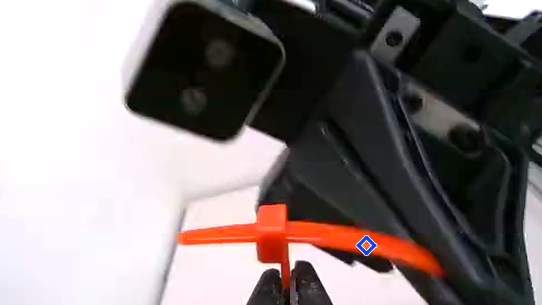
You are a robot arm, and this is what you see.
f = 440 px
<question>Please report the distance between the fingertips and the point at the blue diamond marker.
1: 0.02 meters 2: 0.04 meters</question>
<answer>1</answer>
